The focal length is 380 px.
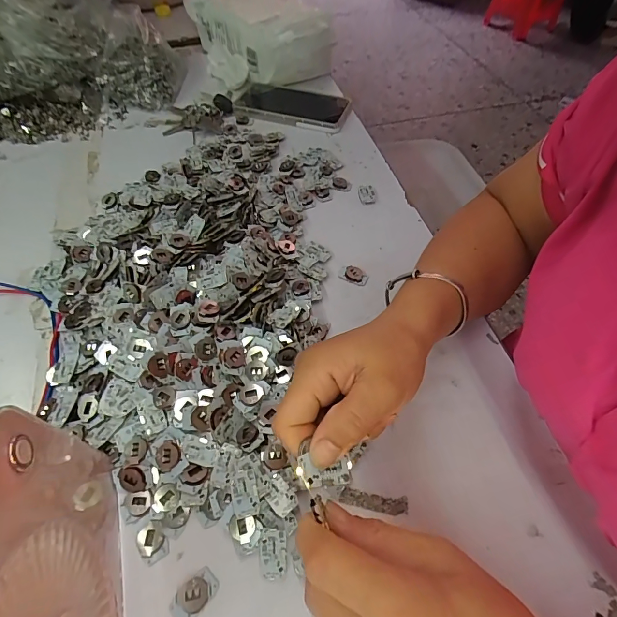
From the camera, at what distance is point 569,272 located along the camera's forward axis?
24.2 centimetres

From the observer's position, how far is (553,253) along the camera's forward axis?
281mm

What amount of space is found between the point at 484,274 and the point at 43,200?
500mm

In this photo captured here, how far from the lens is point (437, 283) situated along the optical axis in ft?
0.946

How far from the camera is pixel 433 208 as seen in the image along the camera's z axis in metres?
0.754

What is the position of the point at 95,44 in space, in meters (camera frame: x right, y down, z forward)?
(-0.325, -0.404, 0.576)

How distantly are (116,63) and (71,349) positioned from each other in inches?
18.29

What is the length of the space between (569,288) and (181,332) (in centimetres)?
29.3

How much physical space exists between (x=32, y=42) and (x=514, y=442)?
2.530 feet

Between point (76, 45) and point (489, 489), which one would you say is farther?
point (76, 45)

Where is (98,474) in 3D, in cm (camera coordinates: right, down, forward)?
(-15.2, 12.0, 27.3)

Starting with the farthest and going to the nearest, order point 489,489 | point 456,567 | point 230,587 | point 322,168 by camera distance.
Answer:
1. point 322,168
2. point 489,489
3. point 230,587
4. point 456,567

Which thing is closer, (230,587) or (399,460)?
(230,587)

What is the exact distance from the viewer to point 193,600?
24.0 cm

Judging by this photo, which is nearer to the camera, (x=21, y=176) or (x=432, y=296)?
(x=432, y=296)

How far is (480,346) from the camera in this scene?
349 mm

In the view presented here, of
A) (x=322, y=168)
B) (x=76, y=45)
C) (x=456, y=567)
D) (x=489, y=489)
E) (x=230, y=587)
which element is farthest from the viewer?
(x=76, y=45)

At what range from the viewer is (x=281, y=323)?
0.327m

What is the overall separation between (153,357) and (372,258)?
23.8 cm

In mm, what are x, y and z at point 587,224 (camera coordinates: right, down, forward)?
(182, -55, 246)

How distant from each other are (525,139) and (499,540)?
2.010 m

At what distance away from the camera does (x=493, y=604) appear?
16.3 cm

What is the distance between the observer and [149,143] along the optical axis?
54.6 centimetres
